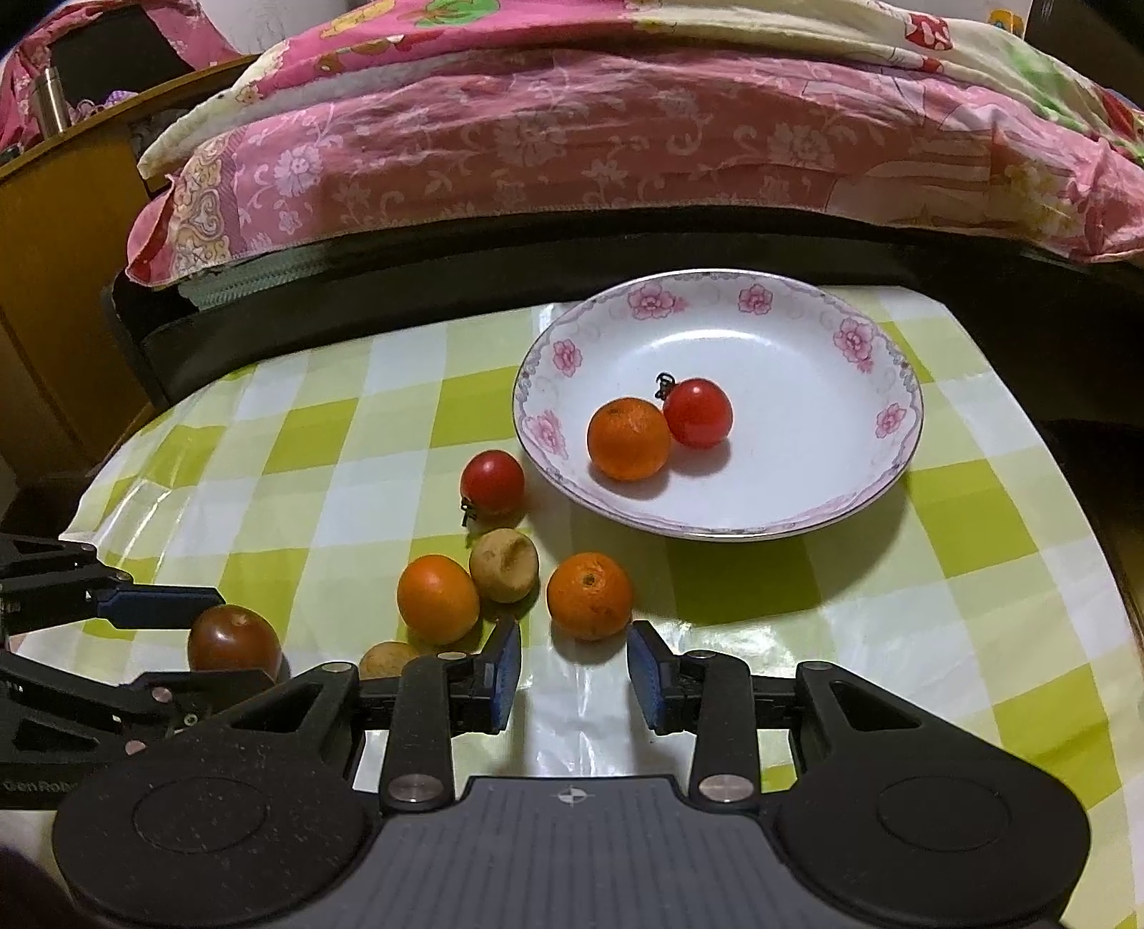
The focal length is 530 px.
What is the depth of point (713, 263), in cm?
30.1
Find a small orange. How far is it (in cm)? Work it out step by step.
Location: (629, 436)
Edge pixels: (587, 439), (671, 439)
Size in the image = 671 - 587 = 84 px
True size ≈ 3.4 cm
Distance = focal length · true size / size in the image = 530 · 3.4 / 84 = 21.5 cm
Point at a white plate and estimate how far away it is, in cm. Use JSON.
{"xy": [824, 394], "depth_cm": 23.7}
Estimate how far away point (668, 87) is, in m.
0.237
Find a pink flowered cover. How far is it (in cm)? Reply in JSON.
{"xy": [482, 133], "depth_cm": 26.2}
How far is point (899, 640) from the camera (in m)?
0.165
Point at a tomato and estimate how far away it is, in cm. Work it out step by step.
Location: (697, 411)
Edge pixels: (663, 409), (732, 416)
Size in the image = √((732 - 663)² + (416 - 409)²) = 69 px
True size ≈ 3.0 cm
Distance = focal length · true size / size in the image = 530 · 3.0 / 69 = 23.0 cm
